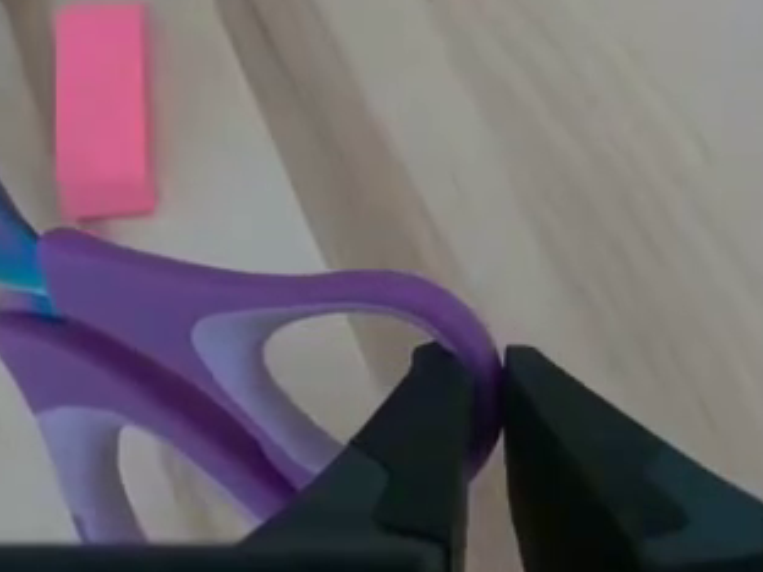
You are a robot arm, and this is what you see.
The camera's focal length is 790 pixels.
(1) Rotating the picture 90 degrees counterclockwise, which would sit farther right, the pink eraser or the purple scissors?
Options: the pink eraser | the purple scissors
Solution: the purple scissors
(2) A graduated filter darkens the photo progressively toward its bottom edge. Which of the pink eraser or the purple scissors gets darkened more?
Options: the pink eraser | the purple scissors
Solution: the purple scissors
